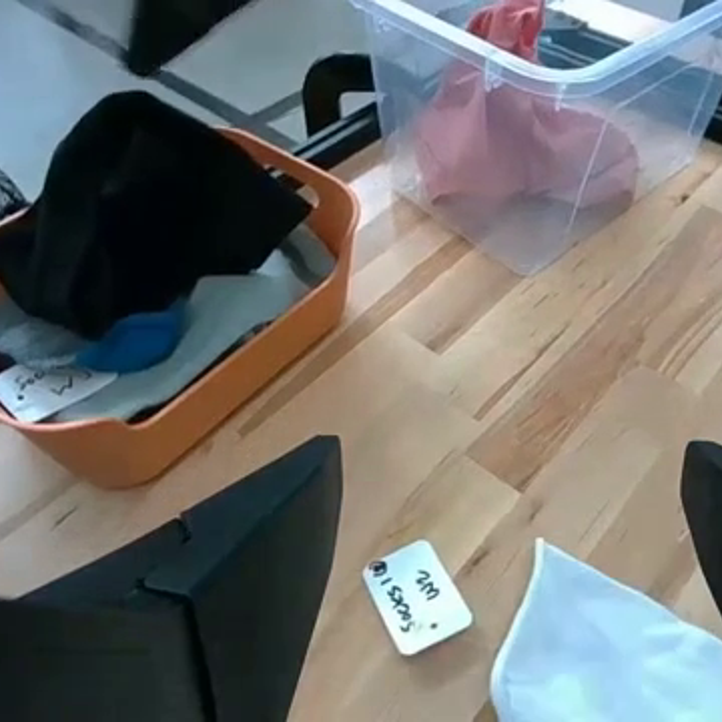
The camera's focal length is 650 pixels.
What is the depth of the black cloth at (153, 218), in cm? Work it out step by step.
Actual span ~ 12.4 cm
Edge pixels: (70, 330), (218, 132)
Span in the image = sqrt((218 - 70)**2 + (330 - 132)**2) = 247 px
Distance from the camera = focal length * actual span / span in the image = 650 * 12.4 / 247 = 32.6 cm
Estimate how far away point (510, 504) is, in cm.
33.1
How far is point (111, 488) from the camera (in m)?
0.323
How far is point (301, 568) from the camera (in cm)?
8.7
